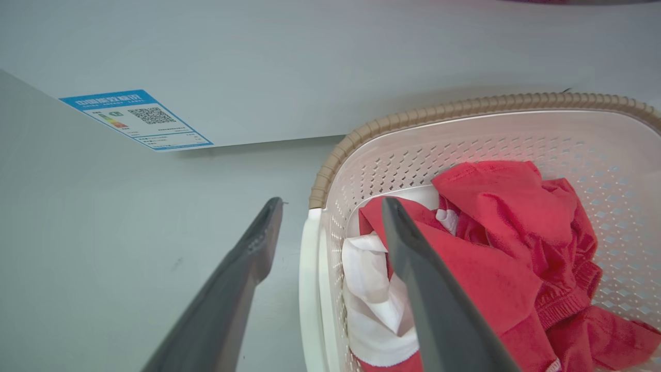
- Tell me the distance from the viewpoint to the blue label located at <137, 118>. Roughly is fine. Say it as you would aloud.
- twenty-two centimetres
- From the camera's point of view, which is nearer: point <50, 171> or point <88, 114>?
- point <88, 114>
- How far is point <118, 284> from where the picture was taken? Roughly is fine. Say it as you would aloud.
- twenty-nine centimetres
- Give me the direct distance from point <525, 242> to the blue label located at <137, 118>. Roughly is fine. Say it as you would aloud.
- thirty-five centimetres
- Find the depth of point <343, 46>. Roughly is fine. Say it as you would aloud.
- sixteen centimetres
